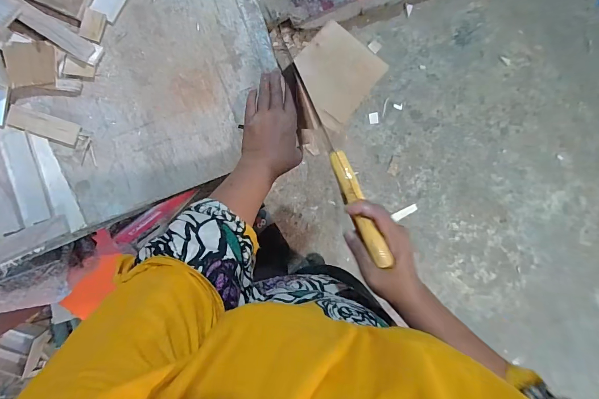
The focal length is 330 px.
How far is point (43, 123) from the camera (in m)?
0.488
